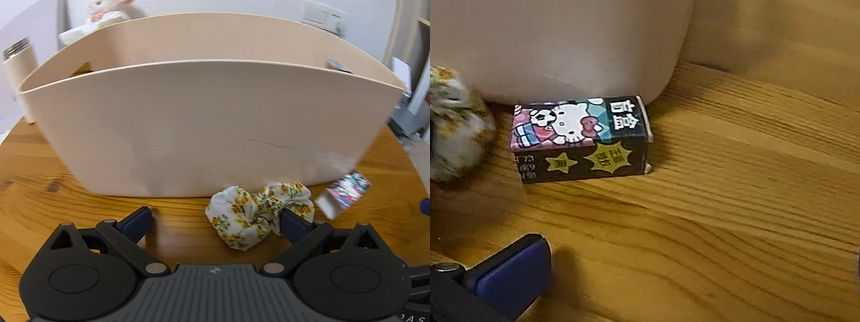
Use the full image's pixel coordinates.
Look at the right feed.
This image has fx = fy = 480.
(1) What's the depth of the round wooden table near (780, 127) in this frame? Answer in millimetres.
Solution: 230 millimetres
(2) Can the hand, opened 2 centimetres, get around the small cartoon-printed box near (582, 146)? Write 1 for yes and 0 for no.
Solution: 0
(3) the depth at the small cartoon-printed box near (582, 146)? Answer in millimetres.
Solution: 172 millimetres
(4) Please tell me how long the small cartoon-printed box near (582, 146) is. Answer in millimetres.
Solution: 53 millimetres
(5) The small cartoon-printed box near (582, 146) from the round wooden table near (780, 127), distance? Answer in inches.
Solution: 3.9 inches
